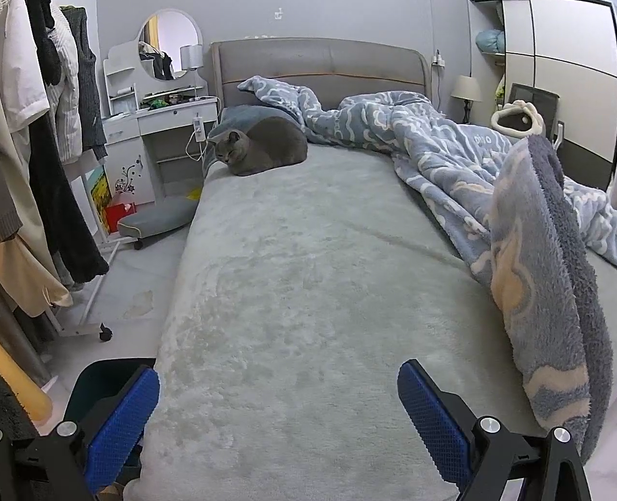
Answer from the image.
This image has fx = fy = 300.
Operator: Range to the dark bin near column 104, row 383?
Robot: 45 cm
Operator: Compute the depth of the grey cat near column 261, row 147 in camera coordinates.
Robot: 87 cm
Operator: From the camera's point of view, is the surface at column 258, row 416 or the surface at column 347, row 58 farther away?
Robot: the surface at column 347, row 58
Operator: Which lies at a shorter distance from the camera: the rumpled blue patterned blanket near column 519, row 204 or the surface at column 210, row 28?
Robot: the rumpled blue patterned blanket near column 519, row 204
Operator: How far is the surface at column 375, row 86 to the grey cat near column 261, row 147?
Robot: 136 cm
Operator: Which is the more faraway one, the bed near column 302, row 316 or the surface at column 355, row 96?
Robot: the surface at column 355, row 96
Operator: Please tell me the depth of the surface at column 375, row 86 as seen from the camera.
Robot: 178 cm
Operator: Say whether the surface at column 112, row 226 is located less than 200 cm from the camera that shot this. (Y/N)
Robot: Y
